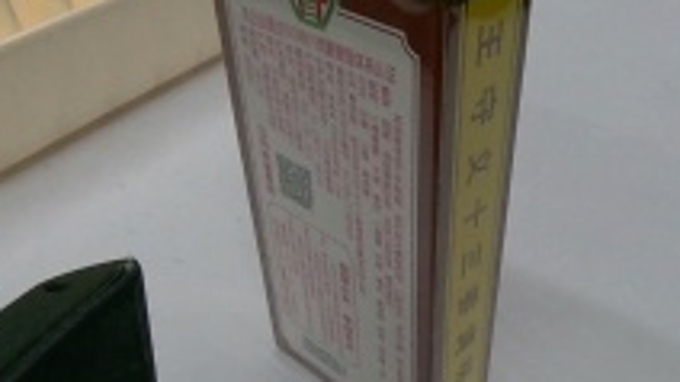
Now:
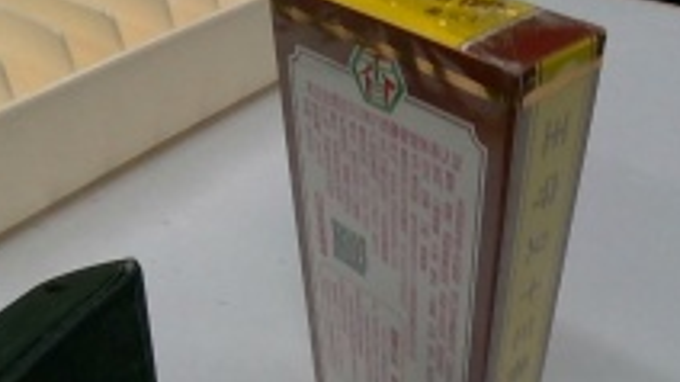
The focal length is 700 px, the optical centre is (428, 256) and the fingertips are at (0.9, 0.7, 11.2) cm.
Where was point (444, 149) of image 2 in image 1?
[377, 62]
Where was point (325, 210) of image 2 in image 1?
[269, 144]
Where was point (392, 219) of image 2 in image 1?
[334, 145]
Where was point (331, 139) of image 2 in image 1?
[270, 66]
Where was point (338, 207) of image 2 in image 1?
[281, 139]
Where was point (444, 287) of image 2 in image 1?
[387, 211]
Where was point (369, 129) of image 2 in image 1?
[305, 50]
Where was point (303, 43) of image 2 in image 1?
out of view
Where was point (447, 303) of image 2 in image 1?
[391, 228]
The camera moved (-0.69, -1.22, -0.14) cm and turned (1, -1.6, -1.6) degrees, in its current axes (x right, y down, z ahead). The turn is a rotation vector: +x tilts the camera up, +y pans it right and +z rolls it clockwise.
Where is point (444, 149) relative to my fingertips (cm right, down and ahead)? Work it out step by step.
In image 1: (377, 62)
Lens distortion: small
Without the rotation = (377, 62) rotated by (-1, 1.6, 1.6) degrees = (402, 74)
Shift in y = 74 - 149 = -75 px
Pixels from centre = 74 - 256 = -182 px
Depth = (focal length × move down - pixels from centre × move ahead) / shift = (700 × (-1.22) - (-182) × (-0.14)) / (-75) = (-854 - 25.48) / (-75) = -879.48 / (-75) = 11.7 cm
Right of the camera = (x - centre x) × depth / focal length = (444 - 428) × 11.7 / 700 = 0.3 cm
Down from the camera = (y - centre y) × depth / focal length = (149 - 256) × 11.7 / 700 = -1.8 cm
From the fingertips = (right, down, depth) - fingertips = (0.3, -1.8, 11.7) - (0.9, 0.7, 11.2) = (-0.6, -2.5, 0.5) cm
If I closed now, would that point be between the fingertips? no
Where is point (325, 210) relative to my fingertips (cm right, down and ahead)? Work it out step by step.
In image 1: (269, 144)
Lens distortion: small
Without the rotation = (269, 144) rotated by (-1, 1.6, 1.6) degrees = (293, 153)
Shift in y = 153 - 210 = -57 px
Pixels from centre = 153 - 256 = -103 px
Depth = (focal length × move down - pixels from centre × move ahead) / shift = (700 × (-1.22) - (-103) × (-0.14)) / (-57) = (-854 - 14.42) / (-57) = -868.42 / (-57) = 15.2 cm
Right of the camera = (x - centre x) × depth / focal length = (325 - 428) × 15.2 / 700 = -2.2 cm
Down from the camera = (y - centre y) × depth / focal length = (210 - 256) × 15.2 / 700 = -1.0 cm
From the fingertips = (right, down, depth) - fingertips = (-2.2, -1.0, 15.2) - (0.9, 0.7, 11.2) = (-3.1, -1.7, 4.0) cm
If I closed now, would that point be between the fingertips? no
